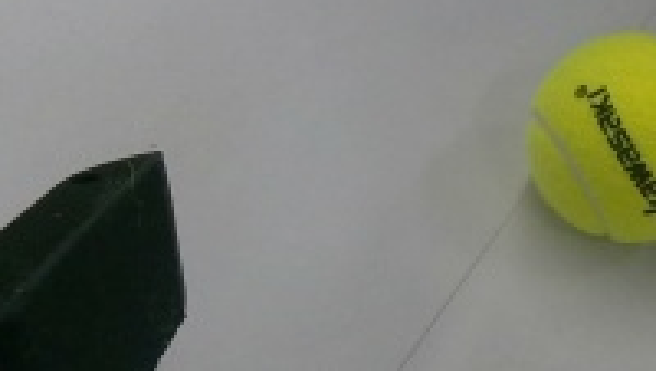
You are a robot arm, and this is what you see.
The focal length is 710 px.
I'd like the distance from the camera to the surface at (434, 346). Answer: Somewhere near 217 millimetres.
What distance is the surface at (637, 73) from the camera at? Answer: About 198 millimetres from the camera.
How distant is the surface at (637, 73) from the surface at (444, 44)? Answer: About 111 millimetres.
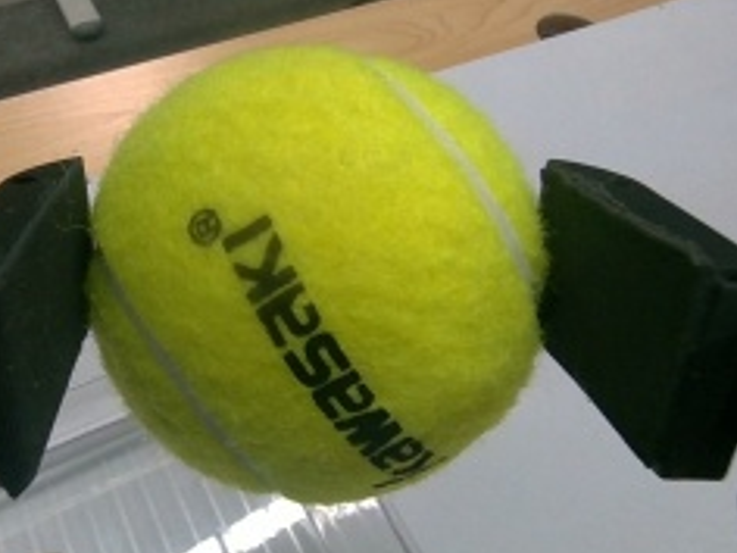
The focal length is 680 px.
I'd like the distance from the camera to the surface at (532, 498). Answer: Somewhere near 265 millimetres.
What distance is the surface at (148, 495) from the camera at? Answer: About 239 millimetres from the camera.
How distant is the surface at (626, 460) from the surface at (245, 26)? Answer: About 1486 millimetres.
